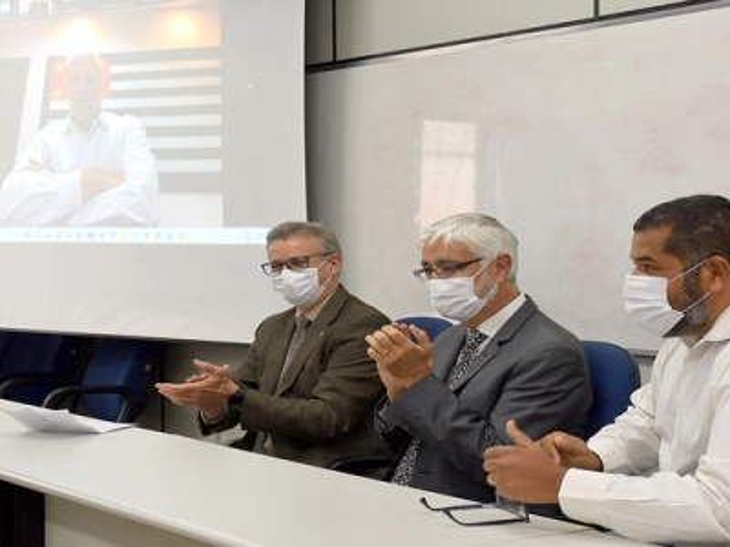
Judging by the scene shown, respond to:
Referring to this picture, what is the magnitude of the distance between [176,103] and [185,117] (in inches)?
3.2

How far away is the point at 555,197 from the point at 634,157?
303mm

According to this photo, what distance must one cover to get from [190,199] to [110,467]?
85.3 inches

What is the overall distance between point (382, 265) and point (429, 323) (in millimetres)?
726

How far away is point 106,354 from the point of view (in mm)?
4769

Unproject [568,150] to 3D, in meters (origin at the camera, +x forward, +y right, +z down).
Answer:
(3.39, 0.60, -0.36)

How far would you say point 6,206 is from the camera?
5055 mm

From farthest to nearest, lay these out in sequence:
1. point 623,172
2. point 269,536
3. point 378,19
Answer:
point 378,19 → point 623,172 → point 269,536

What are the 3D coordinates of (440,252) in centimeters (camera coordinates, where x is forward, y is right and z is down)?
(292, 19, -5)

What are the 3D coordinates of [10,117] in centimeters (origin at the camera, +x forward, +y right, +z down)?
(505, -151, -66)

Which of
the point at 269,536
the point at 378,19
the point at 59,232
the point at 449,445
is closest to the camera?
the point at 269,536

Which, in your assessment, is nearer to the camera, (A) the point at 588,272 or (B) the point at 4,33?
(A) the point at 588,272

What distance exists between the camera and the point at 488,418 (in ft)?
8.75

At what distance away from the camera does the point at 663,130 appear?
314 cm

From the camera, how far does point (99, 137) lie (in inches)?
187

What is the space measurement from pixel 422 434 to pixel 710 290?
792mm

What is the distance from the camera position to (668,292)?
2.07m

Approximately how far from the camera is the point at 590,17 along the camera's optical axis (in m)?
3.35

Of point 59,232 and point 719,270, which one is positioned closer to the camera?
point 719,270

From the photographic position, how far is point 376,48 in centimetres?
411

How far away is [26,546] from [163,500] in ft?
1.80

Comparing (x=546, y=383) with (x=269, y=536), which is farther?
(x=546, y=383)

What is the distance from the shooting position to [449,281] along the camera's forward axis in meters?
2.84
